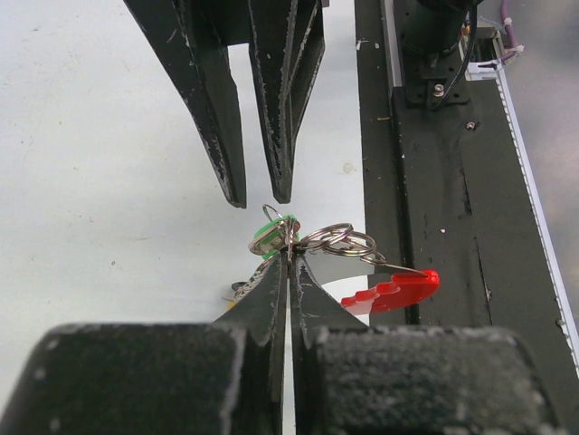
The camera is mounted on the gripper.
What is the distance between the camera and the red plastic tag at (x=398, y=291)? Roughly is fine.
185 millimetres
Next: depth of the surface at (x=233, y=175) minus depth of the surface at (x=244, y=401). Roughly is fine.
99 millimetres
The surface at (x=142, y=54) — depth? Roughly is fine.
470 millimetres
How far into the scene is the surface at (x=351, y=411), counting from the camera? Roughly is fine.
30 millimetres
